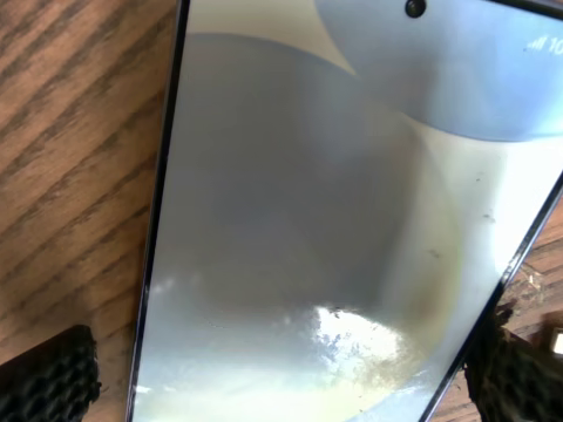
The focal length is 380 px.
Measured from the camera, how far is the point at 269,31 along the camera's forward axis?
2.65 inches

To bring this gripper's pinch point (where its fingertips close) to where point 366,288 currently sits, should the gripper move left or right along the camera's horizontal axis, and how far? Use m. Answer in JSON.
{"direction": "right", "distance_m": 0.023}

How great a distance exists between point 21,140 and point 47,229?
0.02 metres

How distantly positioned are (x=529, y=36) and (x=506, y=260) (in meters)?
0.04

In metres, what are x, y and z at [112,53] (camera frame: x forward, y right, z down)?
(0.072, -0.033, -0.030)

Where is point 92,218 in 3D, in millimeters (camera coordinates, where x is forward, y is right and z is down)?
(86, -43, 2)

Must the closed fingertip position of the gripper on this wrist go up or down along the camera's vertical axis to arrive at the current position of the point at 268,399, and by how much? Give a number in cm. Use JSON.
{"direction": "down", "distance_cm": 1.7}

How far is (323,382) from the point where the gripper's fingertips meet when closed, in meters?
0.02

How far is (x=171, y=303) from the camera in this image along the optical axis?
91mm

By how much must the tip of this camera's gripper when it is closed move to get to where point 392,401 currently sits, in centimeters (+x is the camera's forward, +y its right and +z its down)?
(0.7, 3.3, 1.7)

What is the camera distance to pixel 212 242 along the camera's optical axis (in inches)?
3.33

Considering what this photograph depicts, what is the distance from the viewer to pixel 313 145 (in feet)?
0.25

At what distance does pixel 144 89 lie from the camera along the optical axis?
0.07 m

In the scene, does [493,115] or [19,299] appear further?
[19,299]

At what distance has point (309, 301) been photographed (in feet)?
0.30

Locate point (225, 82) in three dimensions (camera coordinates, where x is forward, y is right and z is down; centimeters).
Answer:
(7.1, -1.0, -2.4)

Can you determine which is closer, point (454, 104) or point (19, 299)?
point (454, 104)

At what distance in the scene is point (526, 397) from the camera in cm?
7.8

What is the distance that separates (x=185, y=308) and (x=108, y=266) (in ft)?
0.07

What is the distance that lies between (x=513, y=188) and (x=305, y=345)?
5.8cm

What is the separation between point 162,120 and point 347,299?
0.06 metres

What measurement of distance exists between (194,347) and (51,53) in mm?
73

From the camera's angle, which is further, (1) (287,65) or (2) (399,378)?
(2) (399,378)

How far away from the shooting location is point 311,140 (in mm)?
75

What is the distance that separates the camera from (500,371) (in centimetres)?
8.6
